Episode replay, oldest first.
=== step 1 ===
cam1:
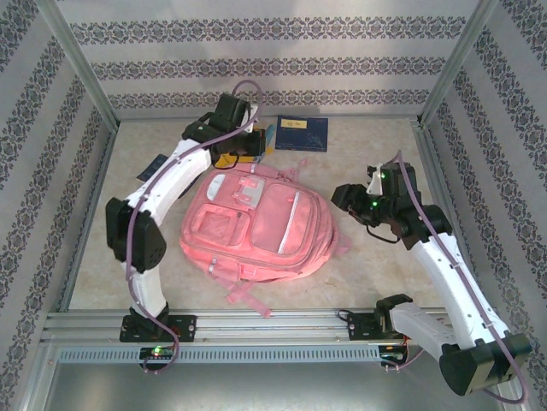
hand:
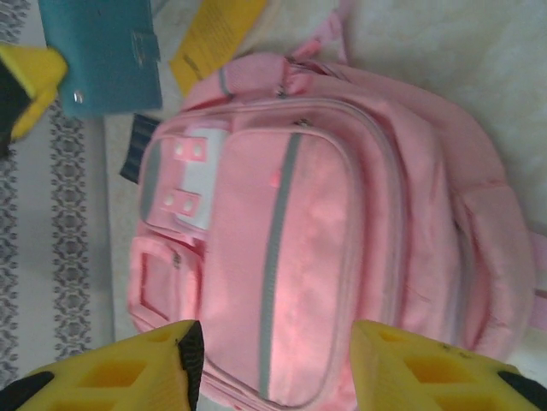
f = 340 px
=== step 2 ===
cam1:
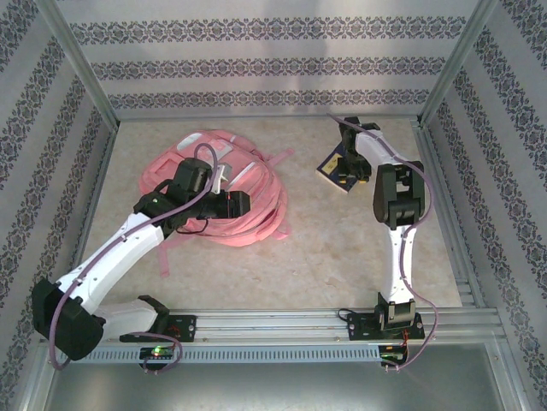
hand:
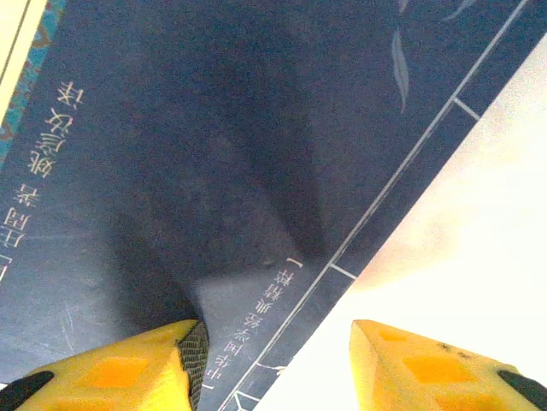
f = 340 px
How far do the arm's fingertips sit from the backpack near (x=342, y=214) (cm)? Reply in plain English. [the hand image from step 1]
From the fingertips, the distance to the backpack near (x=342, y=214) comes to 14.9 centimetres.

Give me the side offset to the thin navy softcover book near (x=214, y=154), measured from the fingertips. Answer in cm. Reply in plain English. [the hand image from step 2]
The horizontal offset in the image from the tool tip to the thin navy softcover book near (x=214, y=154) is 1.5 centimetres to the left.

